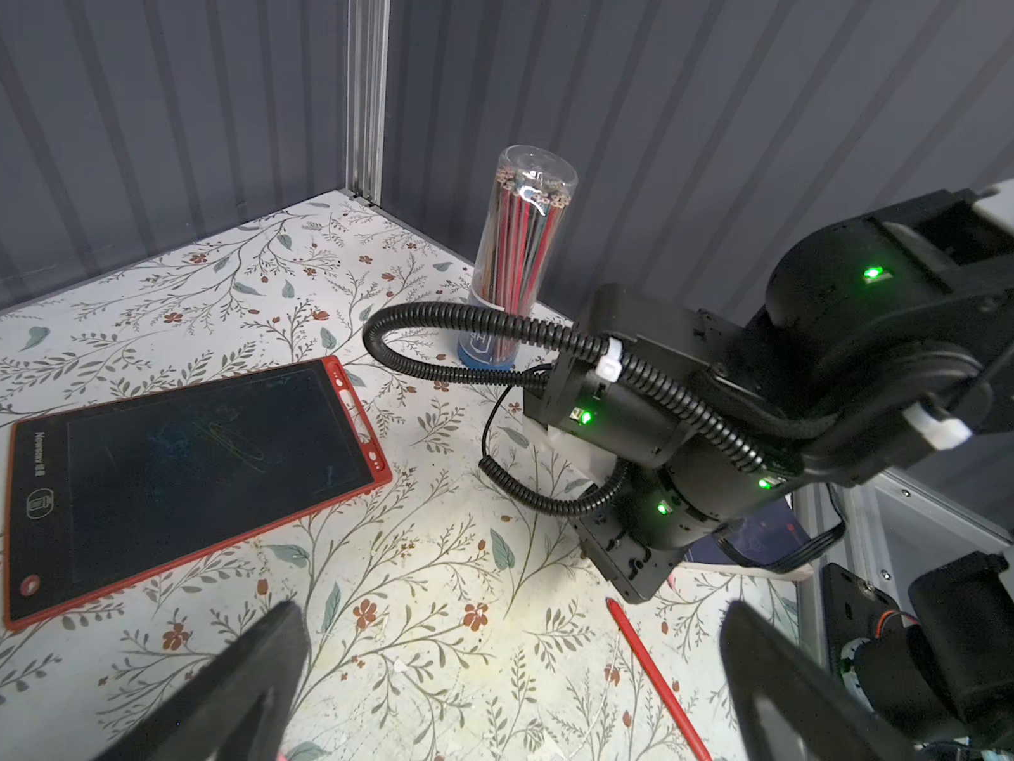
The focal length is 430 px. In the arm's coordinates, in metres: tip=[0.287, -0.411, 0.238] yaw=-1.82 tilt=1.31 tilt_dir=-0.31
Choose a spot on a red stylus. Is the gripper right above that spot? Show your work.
Red stylus: at (626, 627)
Spot straight below the gripper: below the picture
Offset right in the picture ≈ 0.145 m
Offset up in the picture ≈ 0.083 m
Picture right, in the arm's axes = (cos(yaw), sin(yaw)) = (cos(-1.82), sin(-1.82)) = (-0.247, -0.969)
Picture up, in the arm's axes = (-sin(yaw), cos(yaw)) = (0.969, -0.247)
Move = offset right · picture right + offset up · picture up = 0.145 · (-0.247, -0.969) + 0.083 · (0.969, -0.247) = (0.045, -0.161) m
New position = tip + move = (0.287, -0.411) + (0.045, -0.161) = (0.332, -0.572) m
Distance to move = √(0.045² + (-0.161)²) = 0.167 m
Lined up (within 0.02 m)? 0.167 ≥ 0.02, so no
